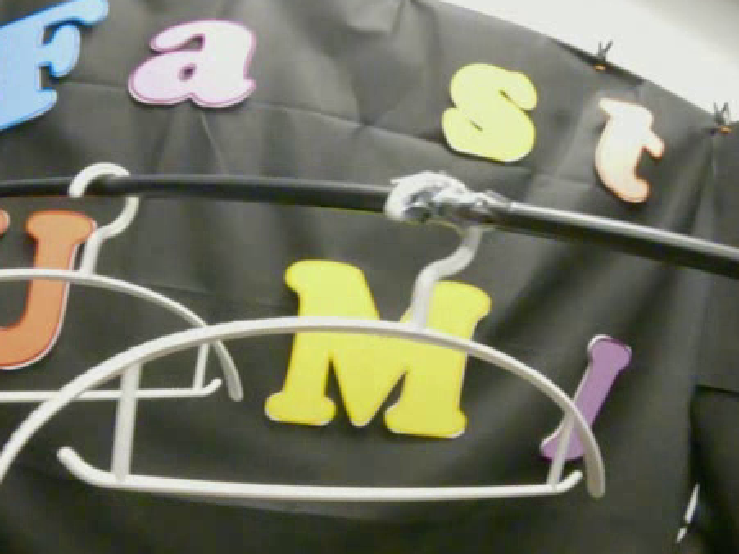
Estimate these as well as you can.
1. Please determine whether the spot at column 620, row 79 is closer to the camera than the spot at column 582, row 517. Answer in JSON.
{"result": false}
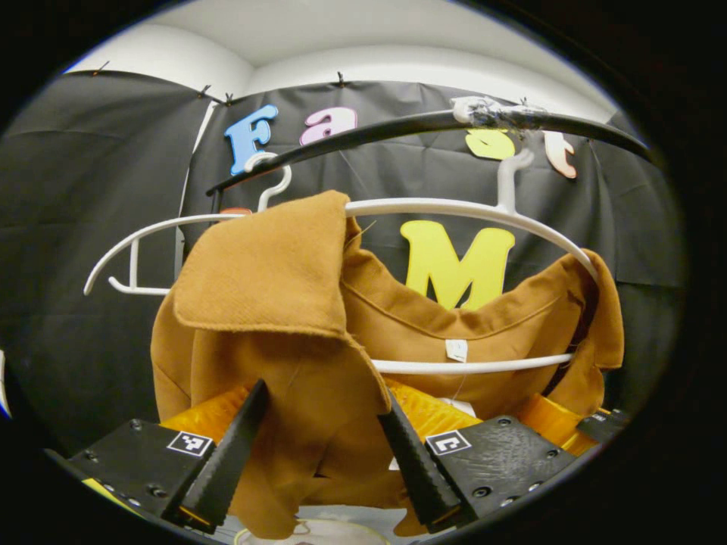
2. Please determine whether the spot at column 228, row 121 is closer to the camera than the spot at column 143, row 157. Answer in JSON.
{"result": false}
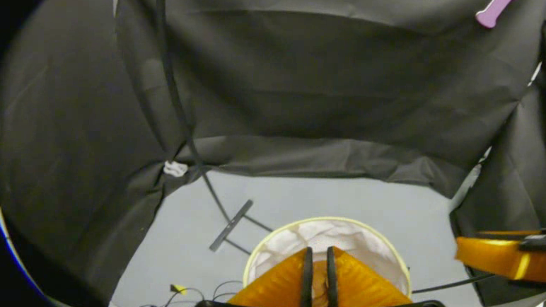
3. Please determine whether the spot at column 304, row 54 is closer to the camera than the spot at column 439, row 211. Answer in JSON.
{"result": true}
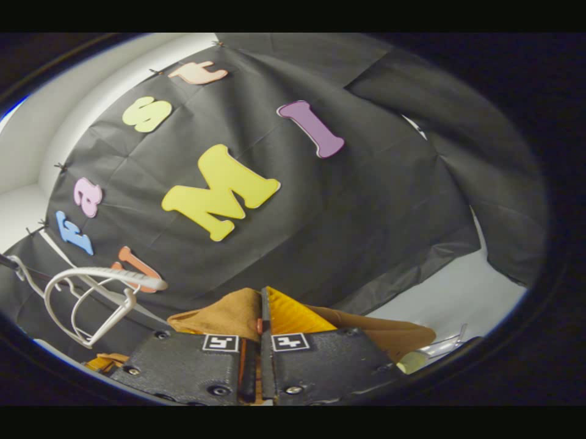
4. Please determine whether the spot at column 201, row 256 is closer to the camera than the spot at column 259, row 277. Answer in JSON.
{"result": true}
